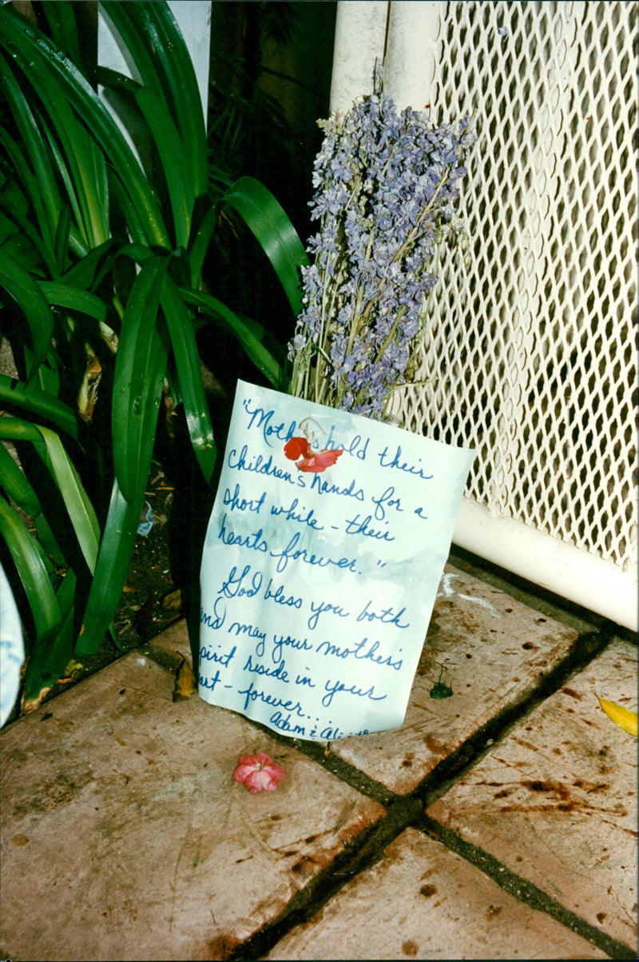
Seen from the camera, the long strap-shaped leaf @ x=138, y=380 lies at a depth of 99 centimeters.
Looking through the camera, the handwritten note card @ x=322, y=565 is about 99 centimeters away.
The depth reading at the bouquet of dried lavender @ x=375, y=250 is 95 centimeters.
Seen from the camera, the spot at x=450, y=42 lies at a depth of 106 centimeters.
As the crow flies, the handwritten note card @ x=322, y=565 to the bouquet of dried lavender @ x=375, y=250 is 26 centimeters.
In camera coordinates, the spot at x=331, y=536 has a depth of 98 centimeters.
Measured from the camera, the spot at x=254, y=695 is 104 centimeters away.
